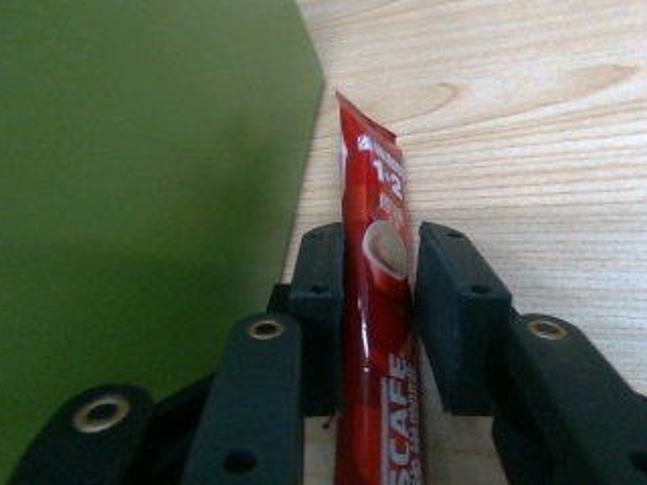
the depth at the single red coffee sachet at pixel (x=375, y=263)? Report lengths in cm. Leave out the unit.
8.8
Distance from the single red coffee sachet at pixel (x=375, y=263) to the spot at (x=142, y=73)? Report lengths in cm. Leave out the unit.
5.5
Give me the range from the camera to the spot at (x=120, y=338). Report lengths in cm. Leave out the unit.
7.4
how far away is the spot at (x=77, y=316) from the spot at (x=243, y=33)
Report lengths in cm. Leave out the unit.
7.9
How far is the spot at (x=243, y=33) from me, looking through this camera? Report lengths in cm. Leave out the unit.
11.0
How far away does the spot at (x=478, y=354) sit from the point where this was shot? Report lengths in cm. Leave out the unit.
7.0
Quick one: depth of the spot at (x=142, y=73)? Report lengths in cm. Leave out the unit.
7.8
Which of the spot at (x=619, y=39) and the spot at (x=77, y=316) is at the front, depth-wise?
spot at (x=77, y=316)
